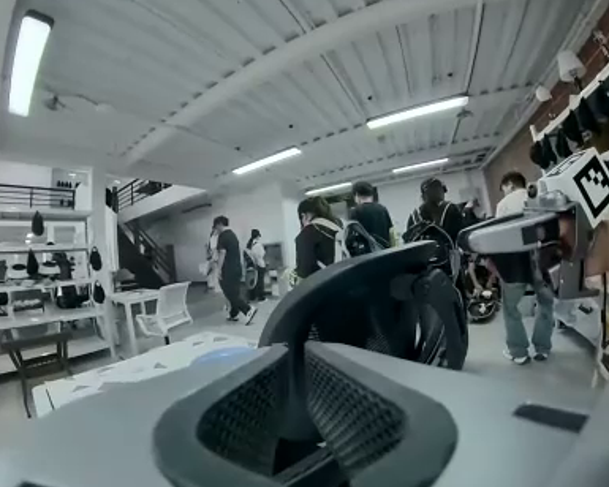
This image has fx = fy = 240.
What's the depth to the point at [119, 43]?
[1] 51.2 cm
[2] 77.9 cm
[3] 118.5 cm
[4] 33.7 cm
3
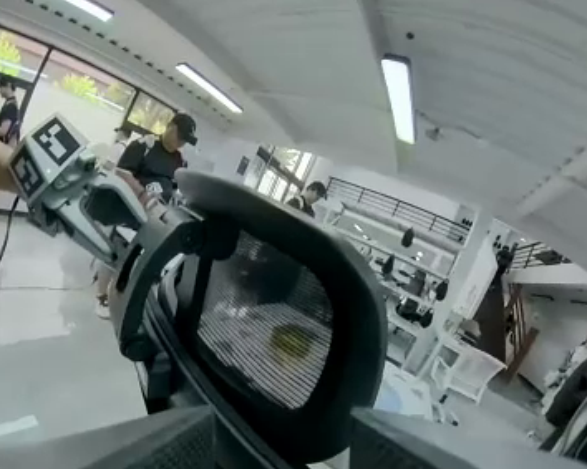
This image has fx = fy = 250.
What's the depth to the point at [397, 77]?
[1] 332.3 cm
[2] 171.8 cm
2
